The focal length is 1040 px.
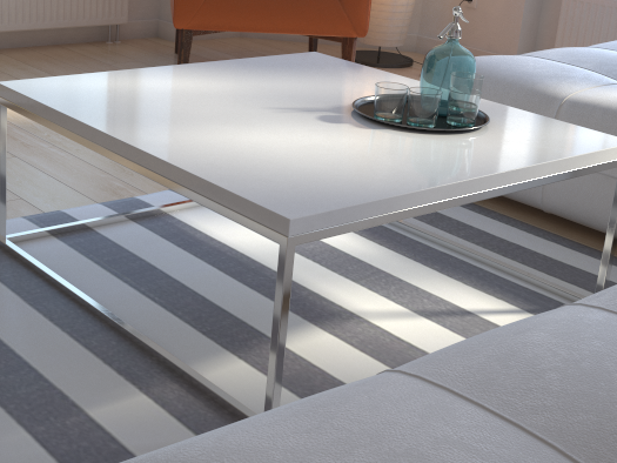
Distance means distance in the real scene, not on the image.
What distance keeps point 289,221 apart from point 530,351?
509 millimetres

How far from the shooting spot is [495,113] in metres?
2.66

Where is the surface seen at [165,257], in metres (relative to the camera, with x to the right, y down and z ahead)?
(-0.37, 0.07, 2.69)

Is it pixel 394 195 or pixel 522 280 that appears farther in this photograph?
pixel 522 280

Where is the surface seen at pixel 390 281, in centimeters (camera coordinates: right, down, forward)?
(21, 13, 270)

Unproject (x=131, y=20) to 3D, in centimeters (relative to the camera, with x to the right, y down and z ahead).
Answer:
(-94, -113, 546)

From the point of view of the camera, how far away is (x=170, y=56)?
5.14 m

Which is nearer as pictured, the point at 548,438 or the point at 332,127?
the point at 548,438

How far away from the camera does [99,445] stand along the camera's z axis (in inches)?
73.1

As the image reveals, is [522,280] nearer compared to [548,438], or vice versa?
[548,438]

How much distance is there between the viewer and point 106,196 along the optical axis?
312 centimetres

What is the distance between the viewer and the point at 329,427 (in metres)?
1.20

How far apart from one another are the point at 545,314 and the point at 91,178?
198 centimetres

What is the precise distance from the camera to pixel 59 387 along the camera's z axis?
2029 millimetres

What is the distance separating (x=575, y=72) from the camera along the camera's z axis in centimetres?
333

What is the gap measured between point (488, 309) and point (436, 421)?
4.52 ft

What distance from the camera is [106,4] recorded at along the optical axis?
520 cm

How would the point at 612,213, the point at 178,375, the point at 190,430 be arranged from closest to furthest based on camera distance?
the point at 190,430 → the point at 178,375 → the point at 612,213

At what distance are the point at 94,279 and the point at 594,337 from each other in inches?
53.8

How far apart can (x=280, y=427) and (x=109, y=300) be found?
4.24 feet

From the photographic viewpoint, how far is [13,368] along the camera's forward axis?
2.08m

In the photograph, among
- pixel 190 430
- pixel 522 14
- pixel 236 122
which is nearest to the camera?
pixel 190 430

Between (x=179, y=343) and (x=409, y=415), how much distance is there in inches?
42.5
